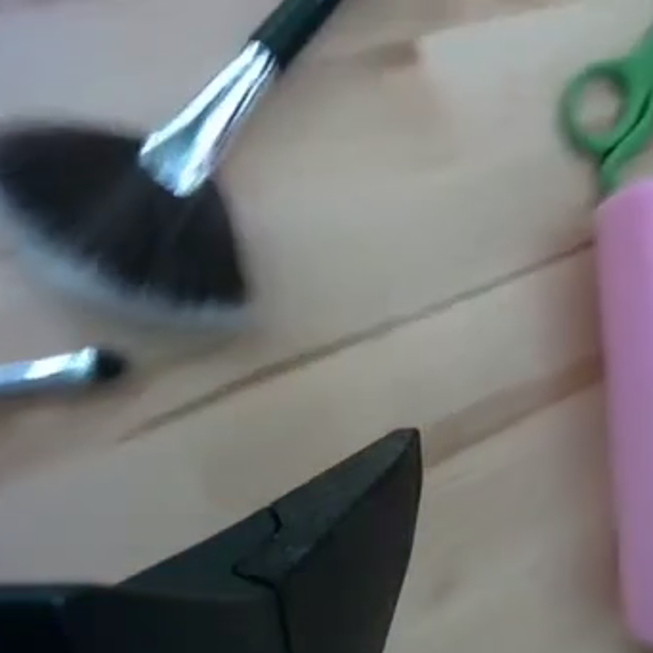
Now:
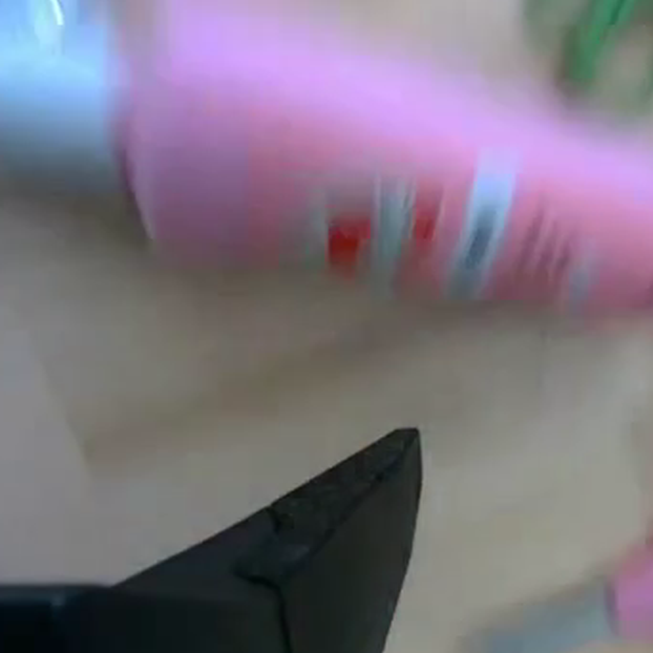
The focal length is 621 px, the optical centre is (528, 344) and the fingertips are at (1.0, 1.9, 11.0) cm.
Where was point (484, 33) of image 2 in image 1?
[523, 148]
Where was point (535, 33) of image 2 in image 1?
[571, 145]
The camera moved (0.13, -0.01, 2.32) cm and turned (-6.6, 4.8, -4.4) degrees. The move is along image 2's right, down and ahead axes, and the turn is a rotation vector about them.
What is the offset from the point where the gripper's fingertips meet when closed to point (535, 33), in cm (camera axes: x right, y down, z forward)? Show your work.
In image 1: (571, 145)
Lens distortion: small
With the camera's turn undone = (571, 145) rotated by (6.6, -4.8, 4.4) degrees = (538, 66)
Shift in y = 66 - 33 = 33 px
Pixels from centre = 66 - 344 = -278 px
Depth = (focal length * move down - pixels from centre * move ahead) / shift = (621 * (-0.01) - (-278) * 2.32) / 33 = (-6.21 - (-644.96)) / 33 = 638.75 / 33 = 19.4 cm
Right of the camera = (x - centre x) * depth / focal length = (535 - 528) * 19.4 / 621 = 0.2 cm
Down from the camera = (y - centre y) * depth / focal length = (33 - 344) * 19.4 / 621 = -9.7 cm
From the fingertips = (right, down, depth) - fingertips = (0.2, -9.7, 19.4) - (1.0, 1.9, 11.0) = (-0.8, -11.6, 8.4) cm
If I closed now, would that point be between the fingertips? no
